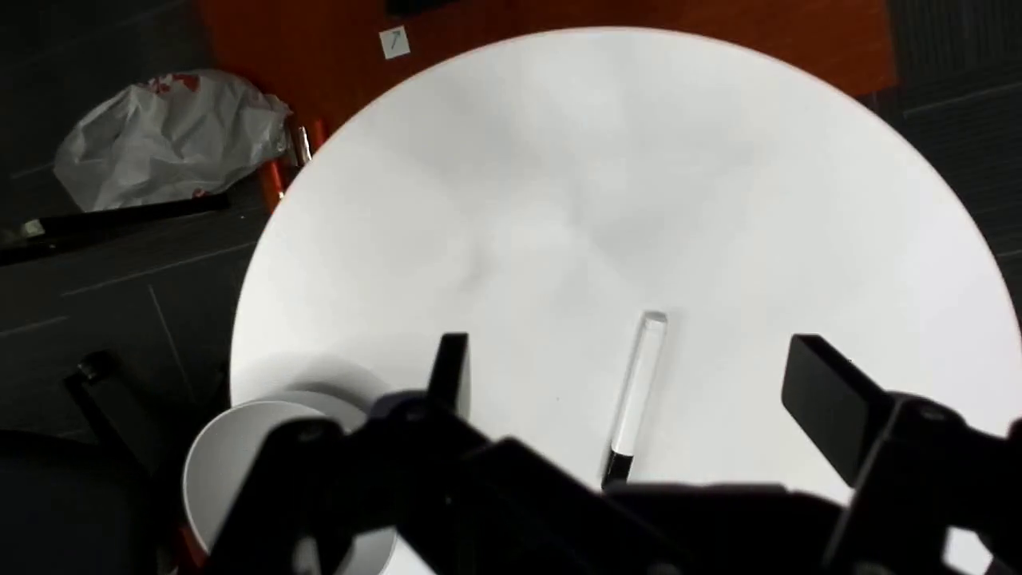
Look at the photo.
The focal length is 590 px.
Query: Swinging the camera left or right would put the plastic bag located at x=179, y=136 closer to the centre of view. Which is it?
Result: Left
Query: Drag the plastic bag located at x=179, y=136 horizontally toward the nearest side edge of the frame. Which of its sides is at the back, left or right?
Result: Right
